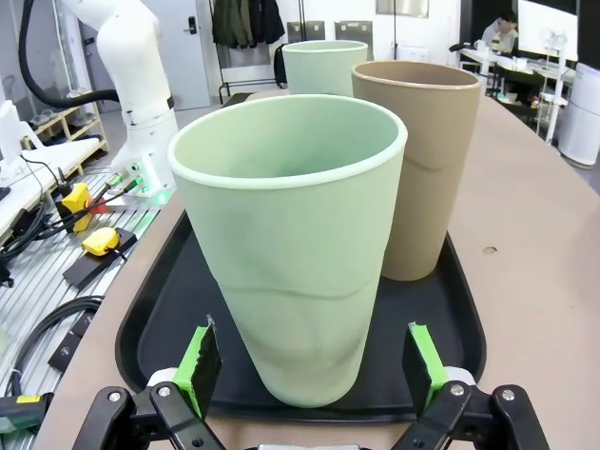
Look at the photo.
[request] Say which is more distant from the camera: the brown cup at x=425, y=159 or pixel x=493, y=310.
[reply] pixel x=493, y=310
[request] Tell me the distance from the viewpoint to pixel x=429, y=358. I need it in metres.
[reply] 0.106
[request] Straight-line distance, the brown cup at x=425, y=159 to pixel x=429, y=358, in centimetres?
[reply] 12.5
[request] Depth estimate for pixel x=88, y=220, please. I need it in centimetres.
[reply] 64.0
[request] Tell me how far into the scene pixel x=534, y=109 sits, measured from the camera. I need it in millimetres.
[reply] 2114
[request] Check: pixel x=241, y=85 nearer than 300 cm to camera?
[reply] no
